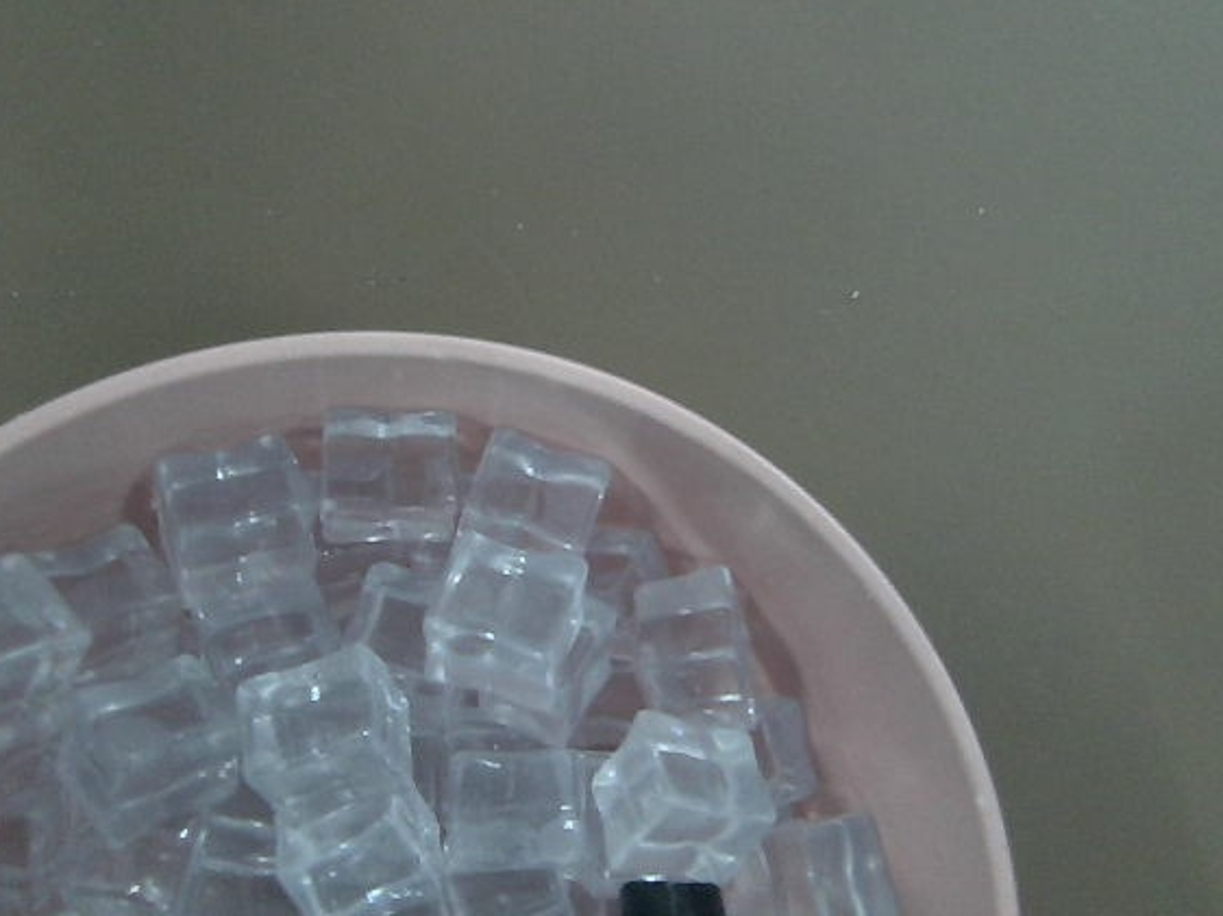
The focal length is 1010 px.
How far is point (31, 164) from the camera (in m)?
0.234
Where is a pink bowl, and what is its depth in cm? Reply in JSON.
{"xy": [48, 479], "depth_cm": 16.0}
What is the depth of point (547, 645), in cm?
18.7
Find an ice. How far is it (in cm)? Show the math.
Location: (146, 758)
Edges: (119, 682), (178, 816)
Apparent size = sqrt((178 - 119)**2 + (816 - 682)**2) = 146 px
Actual size ~ 2.5 cm
Distance from the camera = focal length * actual size / apparent size = 1010 * 2.5 / 146 = 17.3 cm
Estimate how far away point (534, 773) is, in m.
0.182
